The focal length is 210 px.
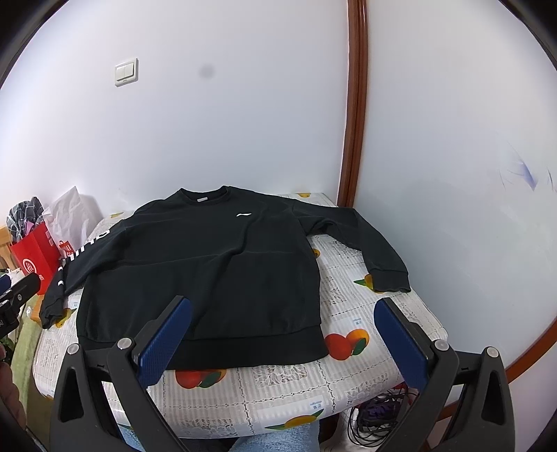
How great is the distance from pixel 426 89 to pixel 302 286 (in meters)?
0.629

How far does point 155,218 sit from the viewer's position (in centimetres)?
61.9

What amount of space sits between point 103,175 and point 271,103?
68.6 centimetres

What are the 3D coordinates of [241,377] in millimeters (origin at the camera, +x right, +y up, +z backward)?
(-64, -215, -271)

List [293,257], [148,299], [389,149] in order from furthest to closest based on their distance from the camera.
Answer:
[389,149] → [293,257] → [148,299]

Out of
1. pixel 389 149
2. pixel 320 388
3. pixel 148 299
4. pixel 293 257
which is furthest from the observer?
pixel 389 149

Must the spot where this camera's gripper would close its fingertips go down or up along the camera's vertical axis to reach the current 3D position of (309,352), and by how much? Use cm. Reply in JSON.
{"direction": "down", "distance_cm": 14.9}

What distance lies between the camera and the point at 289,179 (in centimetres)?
80.7

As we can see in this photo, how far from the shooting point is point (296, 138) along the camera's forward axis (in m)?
0.725

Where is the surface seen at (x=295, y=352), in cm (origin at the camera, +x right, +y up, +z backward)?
(1.7, -18.3, -30.5)

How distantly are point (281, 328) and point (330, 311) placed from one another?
0.346ft

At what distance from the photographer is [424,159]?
495mm

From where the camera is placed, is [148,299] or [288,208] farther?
[288,208]

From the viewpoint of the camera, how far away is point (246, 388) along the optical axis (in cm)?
25.7

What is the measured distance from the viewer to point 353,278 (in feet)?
1.496

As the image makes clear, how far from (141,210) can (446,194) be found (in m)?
0.991

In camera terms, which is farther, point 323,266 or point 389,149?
point 389,149

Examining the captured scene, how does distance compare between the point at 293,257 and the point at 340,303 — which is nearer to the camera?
the point at 340,303

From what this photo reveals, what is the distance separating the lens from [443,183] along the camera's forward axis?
44.7cm

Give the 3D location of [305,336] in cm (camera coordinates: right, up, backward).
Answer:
(3.6, -16.4, -32.2)

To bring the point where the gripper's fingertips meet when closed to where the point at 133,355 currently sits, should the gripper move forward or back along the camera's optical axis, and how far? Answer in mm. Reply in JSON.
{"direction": "back", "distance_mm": 72}

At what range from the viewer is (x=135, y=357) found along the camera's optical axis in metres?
0.056

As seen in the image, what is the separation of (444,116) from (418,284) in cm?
50.9

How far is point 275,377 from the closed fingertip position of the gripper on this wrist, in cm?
23.0

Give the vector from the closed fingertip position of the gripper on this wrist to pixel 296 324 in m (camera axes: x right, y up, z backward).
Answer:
(0.019, -0.110, -0.208)

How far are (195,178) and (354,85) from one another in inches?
27.32

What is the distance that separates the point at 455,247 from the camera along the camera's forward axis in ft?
1.425
